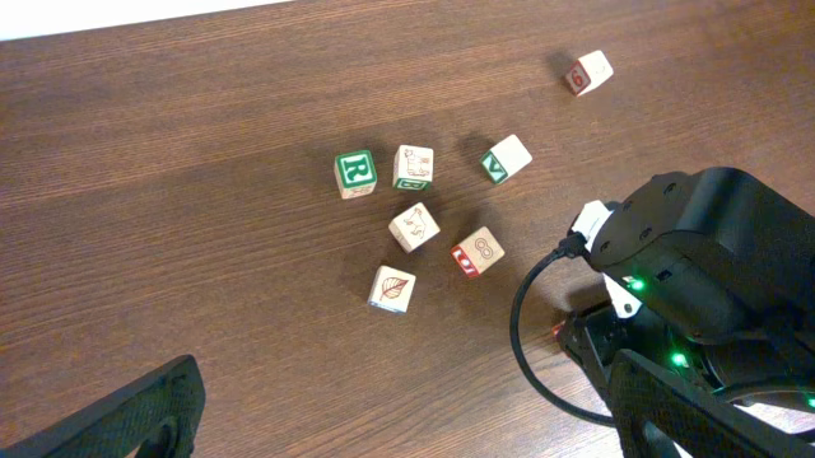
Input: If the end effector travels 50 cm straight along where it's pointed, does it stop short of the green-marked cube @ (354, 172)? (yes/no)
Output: No.
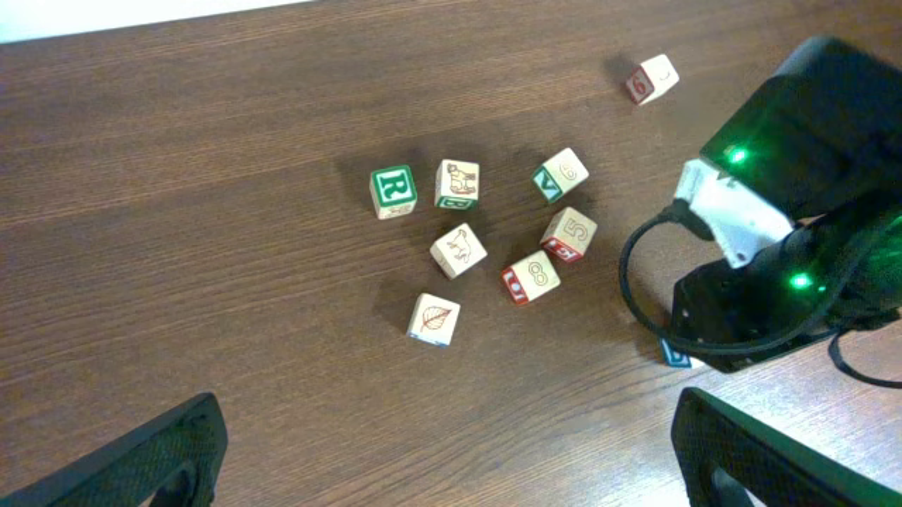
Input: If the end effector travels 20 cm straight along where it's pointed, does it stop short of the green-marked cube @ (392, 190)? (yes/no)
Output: Yes.
